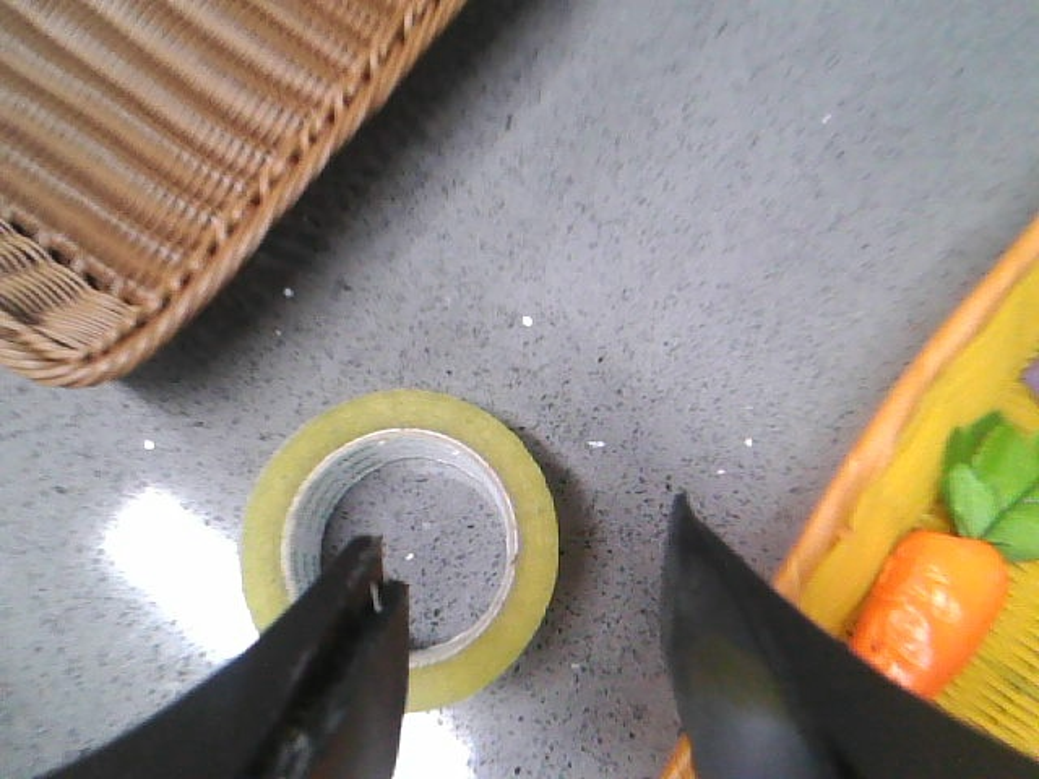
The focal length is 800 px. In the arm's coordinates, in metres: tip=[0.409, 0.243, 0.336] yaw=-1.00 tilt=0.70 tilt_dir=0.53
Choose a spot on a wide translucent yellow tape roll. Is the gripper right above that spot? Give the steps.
Wide translucent yellow tape roll: at (380, 429)
Where the gripper would land: (519, 625)
Offset right in the picture ≈ -0.049 m
Offset up in the picture ≈ 0.068 m
Picture right, in the arm's axes = (cos(yaw), sin(yaw)) = (cos(-1.00), sin(-1.00)) = (0.540, -0.841)
Picture up, in the arm's axes = (-sin(yaw), cos(yaw)) = (0.841, 0.540)
Move = offset right * picture right + offset up * picture up = -0.049 * (0.540, -0.841) + 0.068 * (0.841, 0.540) = (0.031, 0.078) m
Target = tip + move = (0.409, 0.243) + (0.031, 0.078) = (0.440, 0.321) m
Length of the move = sqrt(0.031^2 + 0.078^2) = 0.084 m
Lined up (within 0.02 m)? 0.084 >= 0.02, so no
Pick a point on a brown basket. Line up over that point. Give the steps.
Brown basket: at (168, 122)
Where the gripper would land: (519, 625)
Offset right in the picture ≈ -0.149 m
Offset up in the picture ≈ 0.214 m
Picture right, in the arm's axes = (cos(yaw), sin(yaw)) = (cos(-1.00), sin(-1.00)) = (0.540, -0.841)
Picture up, in the arm's axes = (-sin(yaw), cos(yaw)) = (0.841, 0.540)
Move = offset right * picture right + offset up * picture up = -0.149 * (0.540, -0.841) + 0.214 * (0.841, 0.540) = (0.100, 0.241) m
Target = tip + move = (0.409, 0.243) + (0.100, 0.241) = (0.509, 0.484) m
Length of the move = sqrt(0.100^2 + 0.241^2) = 0.261 m
Already lined up (within 0.02 m)? 0.261 >= 0.02, so no
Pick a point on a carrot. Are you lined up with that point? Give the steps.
Carrot: at (935, 599)
Where the gripper would land: (519, 625)
Offset right in the picture ≈ 0.146 m
Offset up in the picture ≈ 0.007 m
Picture right, in the arm's axes = (cos(yaw), sin(yaw)) = (cos(-1.00), sin(-1.00)) = (0.540, -0.841)
Picture up, in the arm's axes = (-sin(yaw), cos(yaw)) = (0.841, 0.540)
Move = offset right * picture right + offset up * picture up = 0.146 * (0.540, -0.841) + 0.007 * (0.841, 0.540) = (0.085, -0.119) m
Target = tip + move = (0.409, 0.243) + (0.085, -0.119) = (0.494, 0.124) m
Length of the move = sqrt(0.085^2 + (-0.119)^2) = 0.146 m
Lined up (within 0.02 m)? 0.146 >= 0.02, so no
